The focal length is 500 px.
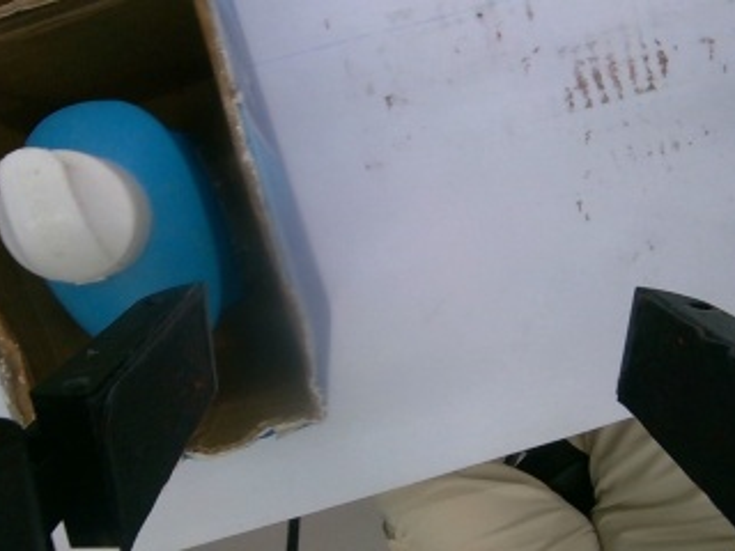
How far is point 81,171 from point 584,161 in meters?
0.30

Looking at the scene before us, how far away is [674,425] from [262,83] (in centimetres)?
28.5

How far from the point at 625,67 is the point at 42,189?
340mm

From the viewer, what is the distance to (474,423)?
353mm

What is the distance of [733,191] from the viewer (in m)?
0.34

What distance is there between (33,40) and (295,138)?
15.8cm

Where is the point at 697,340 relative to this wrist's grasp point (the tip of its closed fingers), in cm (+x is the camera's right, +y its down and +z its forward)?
(4.1, 0.2, -3.8)

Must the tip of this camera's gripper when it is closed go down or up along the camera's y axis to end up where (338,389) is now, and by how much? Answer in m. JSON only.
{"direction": "down", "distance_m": 0.069}

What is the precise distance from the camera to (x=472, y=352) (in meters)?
0.34

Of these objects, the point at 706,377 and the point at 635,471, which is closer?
the point at 706,377

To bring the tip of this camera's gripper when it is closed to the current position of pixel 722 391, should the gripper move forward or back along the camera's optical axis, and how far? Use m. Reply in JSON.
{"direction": "back", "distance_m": 0.042}

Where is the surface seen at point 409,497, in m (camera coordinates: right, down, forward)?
(0.044, 0.230, 0.515)

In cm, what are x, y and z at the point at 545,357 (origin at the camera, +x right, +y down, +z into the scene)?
(12.5, 5.7, 35.1)

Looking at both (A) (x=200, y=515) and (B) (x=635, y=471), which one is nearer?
(A) (x=200, y=515)

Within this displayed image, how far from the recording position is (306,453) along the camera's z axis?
343 mm

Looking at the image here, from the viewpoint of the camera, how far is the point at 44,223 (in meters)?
0.12

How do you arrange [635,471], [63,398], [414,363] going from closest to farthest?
[63,398], [414,363], [635,471]

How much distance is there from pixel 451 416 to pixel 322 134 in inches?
8.27

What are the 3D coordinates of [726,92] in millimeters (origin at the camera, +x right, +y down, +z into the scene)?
(241, -123, 333)

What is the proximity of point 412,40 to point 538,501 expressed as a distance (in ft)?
1.58

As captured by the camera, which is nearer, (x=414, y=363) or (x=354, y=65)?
(x=354, y=65)

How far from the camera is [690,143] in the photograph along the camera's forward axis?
33.6 centimetres

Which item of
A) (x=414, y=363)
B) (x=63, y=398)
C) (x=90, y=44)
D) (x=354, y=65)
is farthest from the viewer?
(x=414, y=363)

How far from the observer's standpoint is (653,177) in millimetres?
338

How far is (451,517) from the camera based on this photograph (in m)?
0.51

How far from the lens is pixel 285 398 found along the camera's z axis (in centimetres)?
20.2

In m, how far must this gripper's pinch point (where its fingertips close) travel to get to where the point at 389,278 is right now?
0.22
